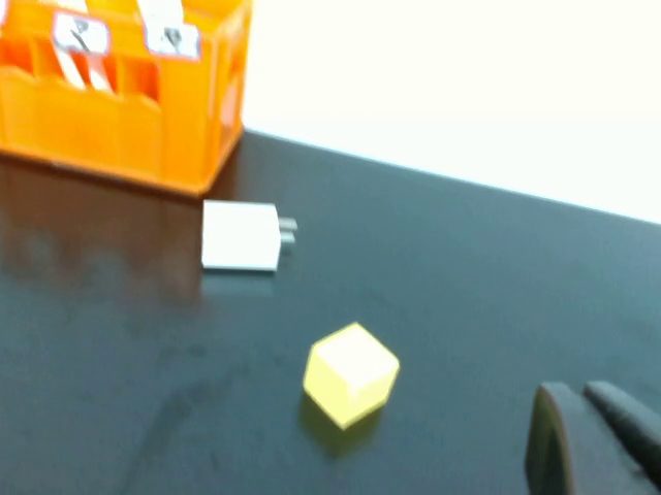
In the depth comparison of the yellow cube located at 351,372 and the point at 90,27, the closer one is the yellow cube located at 351,372.
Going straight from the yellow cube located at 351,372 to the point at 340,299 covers 0.108 meters.
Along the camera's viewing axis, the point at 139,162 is 0.489 meters out.
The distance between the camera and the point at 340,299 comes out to 0.444 meters.
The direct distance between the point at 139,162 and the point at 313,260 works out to 0.156 meters.
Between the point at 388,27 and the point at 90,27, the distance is 0.278 meters.
